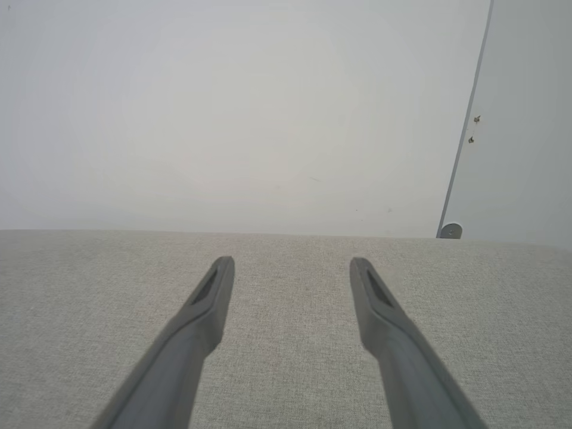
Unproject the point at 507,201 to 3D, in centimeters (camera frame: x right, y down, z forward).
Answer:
(44.3, -2.7, 58.0)

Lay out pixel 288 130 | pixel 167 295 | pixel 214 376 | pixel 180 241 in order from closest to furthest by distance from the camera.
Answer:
pixel 214 376 → pixel 167 295 → pixel 180 241 → pixel 288 130

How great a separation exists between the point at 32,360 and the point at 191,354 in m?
0.277

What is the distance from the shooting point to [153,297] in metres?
0.310

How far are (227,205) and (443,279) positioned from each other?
1.412 ft

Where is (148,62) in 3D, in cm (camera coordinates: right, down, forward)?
(-24.3, -26.9, 51.8)

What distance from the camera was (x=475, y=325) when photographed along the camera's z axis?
0.262 meters

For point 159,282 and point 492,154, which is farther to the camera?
point 492,154

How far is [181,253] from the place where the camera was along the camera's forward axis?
1.271 feet

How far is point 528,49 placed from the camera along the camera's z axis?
0.466m

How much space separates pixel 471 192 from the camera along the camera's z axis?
23.00 inches

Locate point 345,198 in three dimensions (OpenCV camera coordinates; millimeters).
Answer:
(117, -31, 582)

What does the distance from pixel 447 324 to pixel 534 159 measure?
1.555ft

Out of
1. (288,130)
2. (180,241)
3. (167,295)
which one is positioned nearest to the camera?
(167,295)

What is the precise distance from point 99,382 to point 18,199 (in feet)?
2.238

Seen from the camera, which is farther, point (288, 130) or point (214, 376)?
point (288, 130)

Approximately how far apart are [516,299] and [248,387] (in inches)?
10.84

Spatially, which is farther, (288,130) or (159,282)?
(288,130)

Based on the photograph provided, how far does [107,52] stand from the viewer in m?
0.519

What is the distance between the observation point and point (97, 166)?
618 millimetres

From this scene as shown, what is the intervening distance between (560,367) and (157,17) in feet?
2.219

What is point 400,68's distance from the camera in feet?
1.552

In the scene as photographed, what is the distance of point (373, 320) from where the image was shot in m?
0.081
